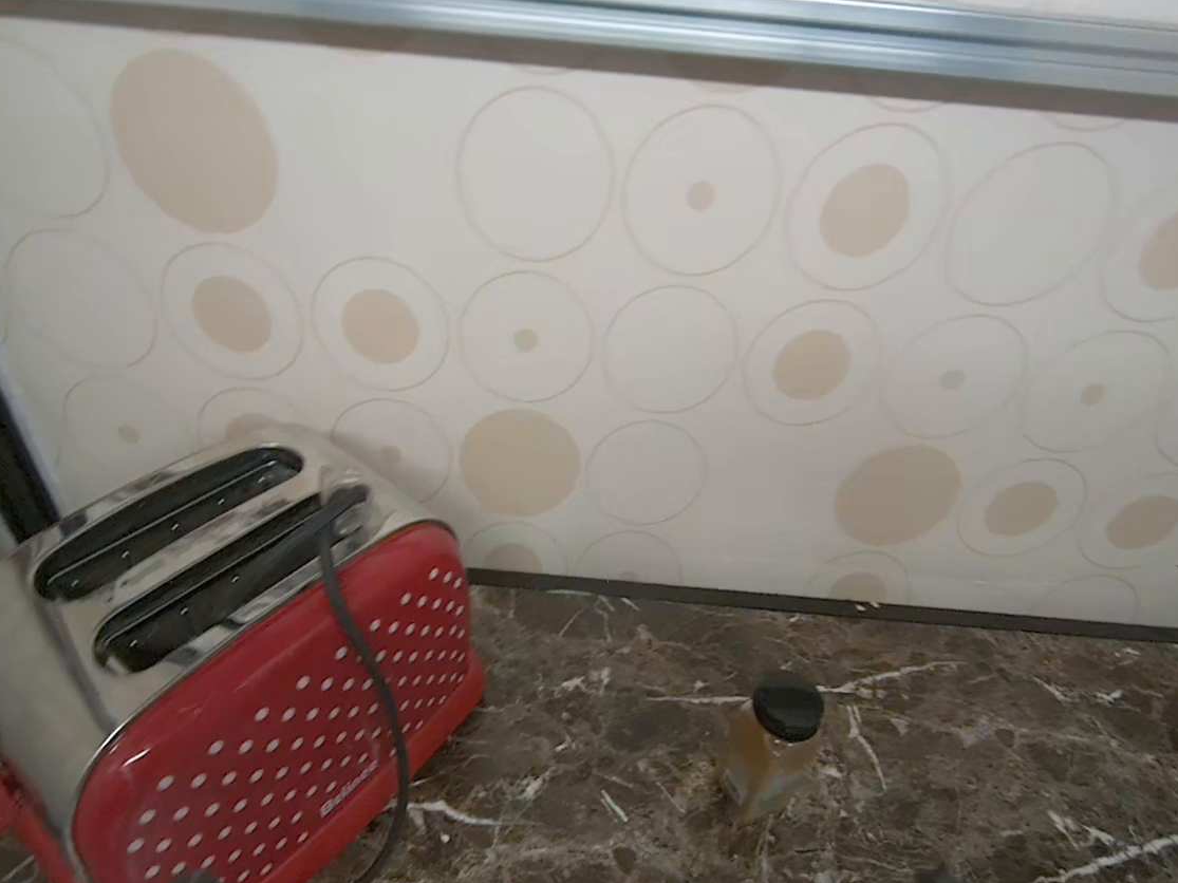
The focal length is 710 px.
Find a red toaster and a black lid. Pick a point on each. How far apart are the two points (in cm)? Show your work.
Red toaster: at (161, 682), depth ~ 32.1 cm
Black lid: at (788, 705), depth ~ 44.6 cm
Offset in the image plane ~ 32.7 cm
Depth offset = 44.6 - 32.1 = 12.5 cm
Distance = sqrt(offset in the image plane**2 + depth offset**2) = sqrt(32.7**2 + 12.5**2) = 35.0 cm
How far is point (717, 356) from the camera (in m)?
0.56
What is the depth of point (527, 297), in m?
0.53
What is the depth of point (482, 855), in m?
0.47
